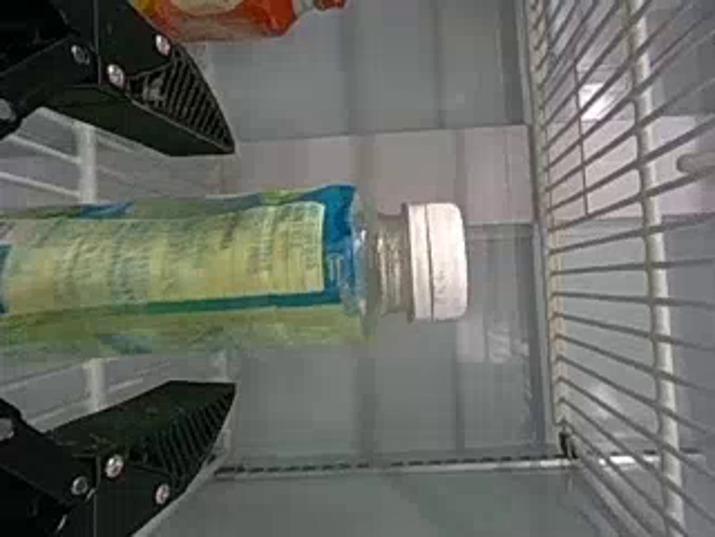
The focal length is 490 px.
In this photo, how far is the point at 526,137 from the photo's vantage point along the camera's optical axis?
1.305ft

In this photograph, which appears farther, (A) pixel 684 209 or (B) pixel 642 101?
(A) pixel 684 209

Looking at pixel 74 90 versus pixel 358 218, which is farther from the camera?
pixel 358 218

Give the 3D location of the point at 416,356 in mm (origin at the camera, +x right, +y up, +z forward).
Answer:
(53, -78, 425)

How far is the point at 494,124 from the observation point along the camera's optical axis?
1.370 ft

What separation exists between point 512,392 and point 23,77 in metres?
0.401

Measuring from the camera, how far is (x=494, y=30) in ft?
1.370

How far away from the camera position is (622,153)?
14.97 inches

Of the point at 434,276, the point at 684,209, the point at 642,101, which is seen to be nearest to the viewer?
the point at 434,276

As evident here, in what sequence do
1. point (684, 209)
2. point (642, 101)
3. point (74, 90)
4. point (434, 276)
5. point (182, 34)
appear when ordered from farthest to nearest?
point (684, 209) → point (182, 34) → point (642, 101) → point (434, 276) → point (74, 90)

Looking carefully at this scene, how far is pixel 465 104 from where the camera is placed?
0.421 metres

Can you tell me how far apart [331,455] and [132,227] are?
1.053 feet

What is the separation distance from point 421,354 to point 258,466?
162mm

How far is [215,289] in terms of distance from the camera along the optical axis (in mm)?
148

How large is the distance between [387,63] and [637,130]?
0.259 m

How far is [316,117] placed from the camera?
435 millimetres

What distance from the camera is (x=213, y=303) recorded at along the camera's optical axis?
0.149 m

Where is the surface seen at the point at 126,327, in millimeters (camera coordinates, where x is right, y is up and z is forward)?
(-71, -18, 156)

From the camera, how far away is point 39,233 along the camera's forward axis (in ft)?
0.523

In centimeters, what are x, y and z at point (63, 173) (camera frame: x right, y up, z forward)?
(-22.7, 7.4, 39.7)

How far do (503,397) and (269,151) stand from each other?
11.61 inches

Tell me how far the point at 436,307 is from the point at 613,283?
0.316m

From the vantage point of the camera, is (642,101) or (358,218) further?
(642,101)
